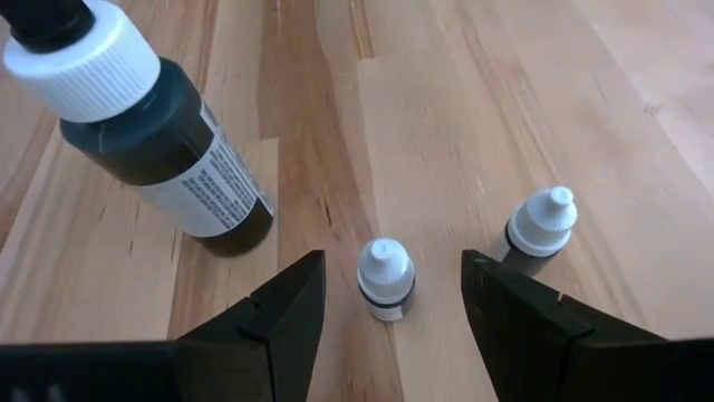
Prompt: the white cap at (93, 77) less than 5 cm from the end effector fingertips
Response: No

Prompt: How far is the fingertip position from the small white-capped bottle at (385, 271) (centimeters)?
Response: The fingertips are 1.2 cm from the small white-capped bottle at (385, 271).

